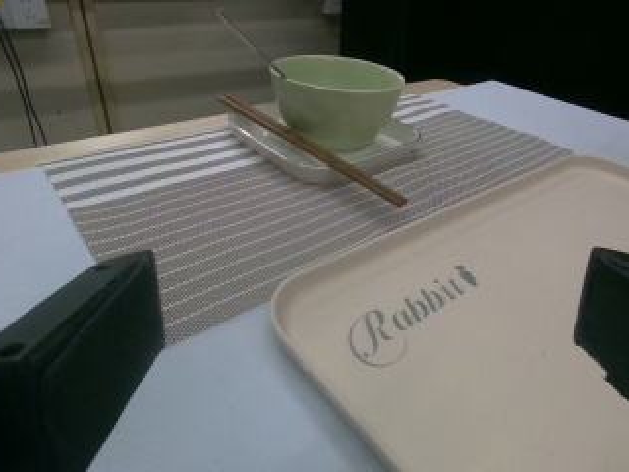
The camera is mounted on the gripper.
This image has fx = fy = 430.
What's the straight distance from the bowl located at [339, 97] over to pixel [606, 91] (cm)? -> 121.0 cm
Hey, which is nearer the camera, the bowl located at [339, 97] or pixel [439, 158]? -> the bowl located at [339, 97]
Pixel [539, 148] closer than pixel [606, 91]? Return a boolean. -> true
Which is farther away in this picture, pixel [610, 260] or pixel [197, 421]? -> pixel [197, 421]
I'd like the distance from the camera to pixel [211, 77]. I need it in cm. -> 164.0 cm
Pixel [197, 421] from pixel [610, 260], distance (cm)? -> 15.9 cm
